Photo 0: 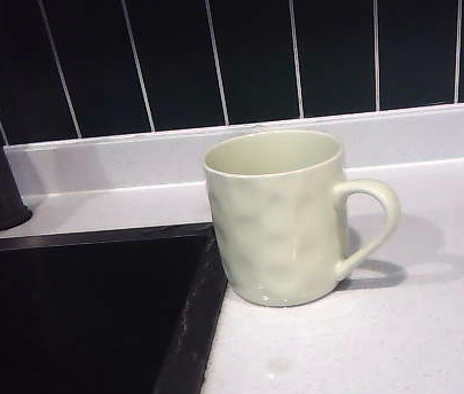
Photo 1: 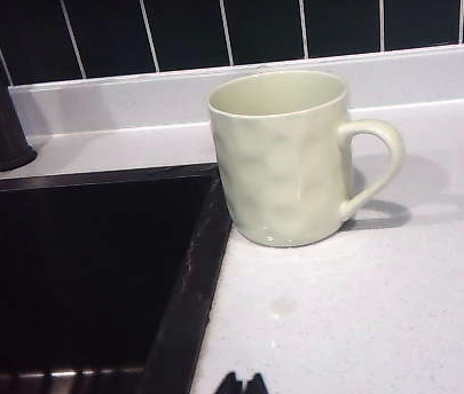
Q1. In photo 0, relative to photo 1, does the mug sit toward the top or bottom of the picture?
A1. bottom

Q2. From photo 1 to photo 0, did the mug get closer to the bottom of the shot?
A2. yes

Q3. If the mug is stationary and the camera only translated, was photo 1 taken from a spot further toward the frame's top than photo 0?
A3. no

